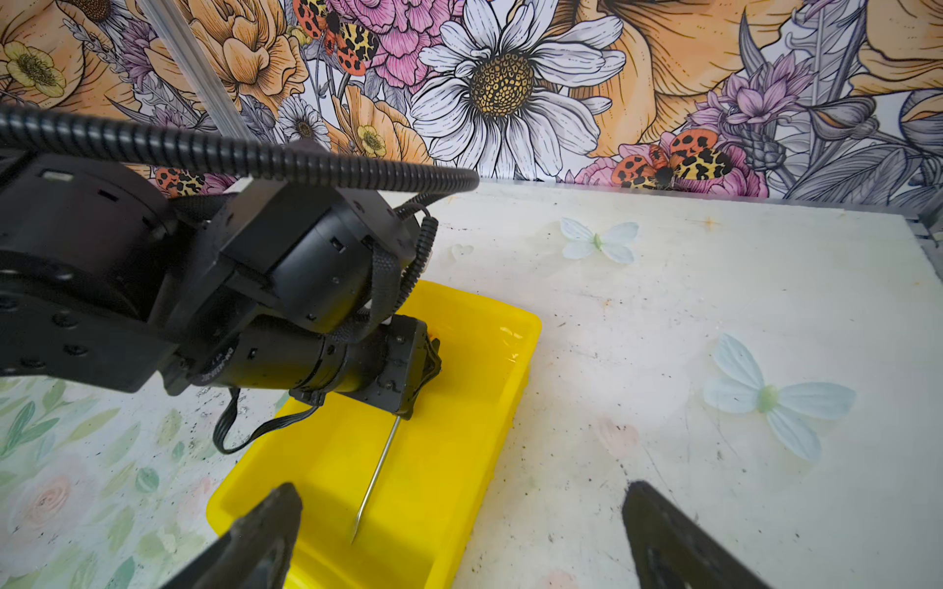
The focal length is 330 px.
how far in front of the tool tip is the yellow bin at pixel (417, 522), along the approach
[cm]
Looks like 10.9 cm.

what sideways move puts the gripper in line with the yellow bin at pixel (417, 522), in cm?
It comes to 3.5 cm to the left.

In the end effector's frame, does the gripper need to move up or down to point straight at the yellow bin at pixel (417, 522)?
Shift down.

